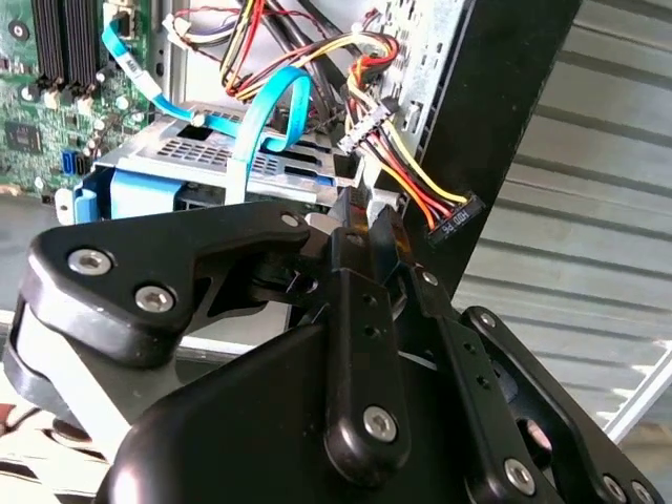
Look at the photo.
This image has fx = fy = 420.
depth separation point (x=554, y=416) to point (x=345, y=61) (cm): 18.9
camera-nearest of point (x=78, y=200) and point (x=279, y=29): point (x=78, y=200)
point (x=278, y=205) depth estimate (cm): 11.8
point (x=333, y=335) distance to camera (cm): 8.3
